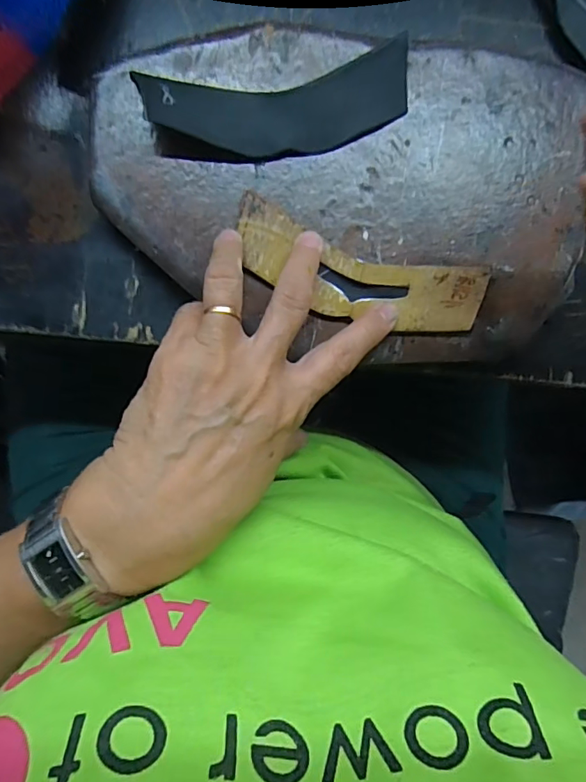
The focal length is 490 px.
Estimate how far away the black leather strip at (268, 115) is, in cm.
25.3
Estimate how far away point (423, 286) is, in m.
0.26
